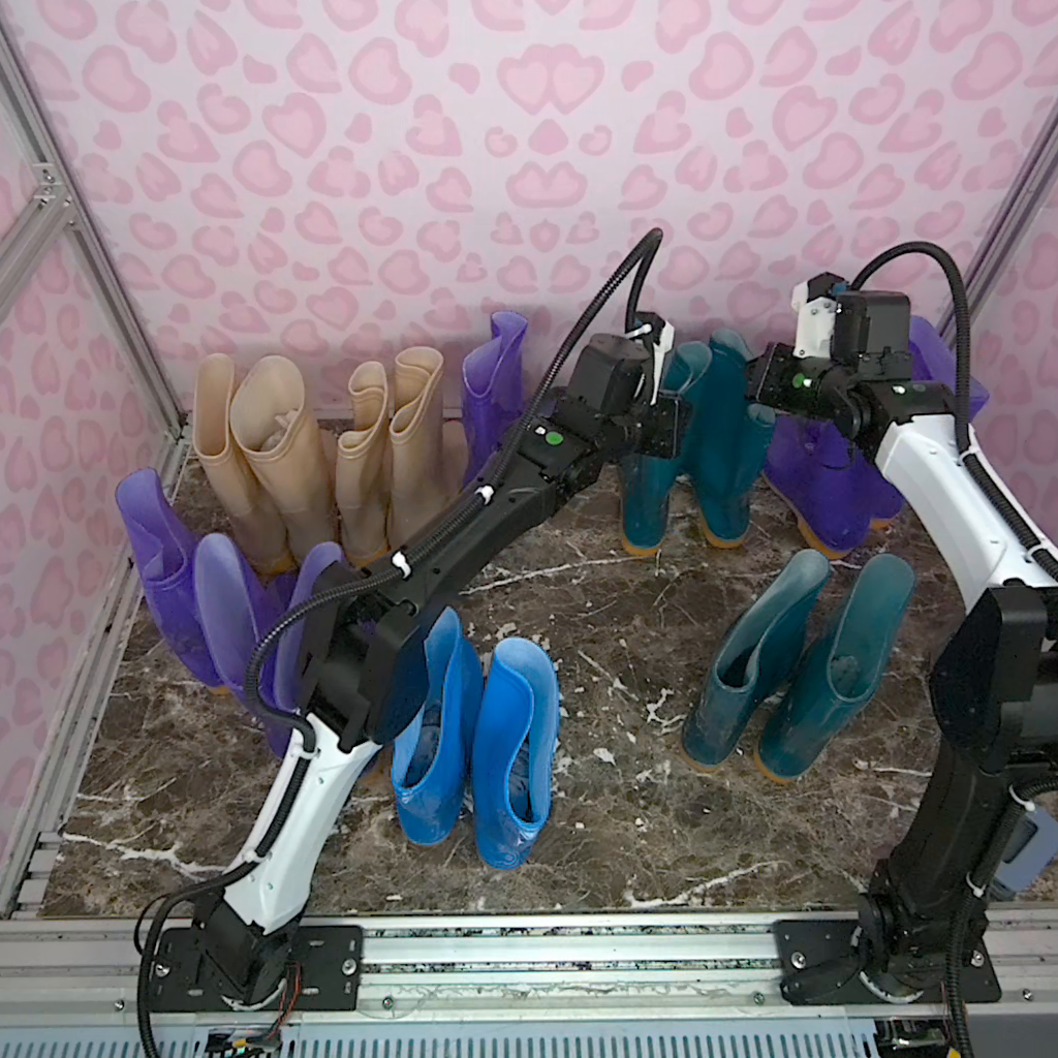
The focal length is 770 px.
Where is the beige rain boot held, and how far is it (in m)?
(365, 450), 0.847 m
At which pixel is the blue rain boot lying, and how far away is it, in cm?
(515, 708), 65.6 cm
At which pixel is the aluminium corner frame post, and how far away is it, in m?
(54, 204), 0.919 m
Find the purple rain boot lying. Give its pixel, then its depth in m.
(493, 373), 0.899 m
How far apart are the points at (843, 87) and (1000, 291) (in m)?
0.383
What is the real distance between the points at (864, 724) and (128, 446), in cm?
107.4
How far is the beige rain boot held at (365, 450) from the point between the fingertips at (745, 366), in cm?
45.4
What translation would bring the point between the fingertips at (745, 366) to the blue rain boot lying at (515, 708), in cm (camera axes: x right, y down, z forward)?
-27.7, 32.8, -25.7
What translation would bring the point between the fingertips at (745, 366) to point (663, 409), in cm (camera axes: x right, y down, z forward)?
-12.2, 6.2, -12.0
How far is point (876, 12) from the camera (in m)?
0.837
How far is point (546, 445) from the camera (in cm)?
68.3
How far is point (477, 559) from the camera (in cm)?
61.9
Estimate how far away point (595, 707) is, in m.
0.927
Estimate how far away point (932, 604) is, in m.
1.011
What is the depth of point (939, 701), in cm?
56.2
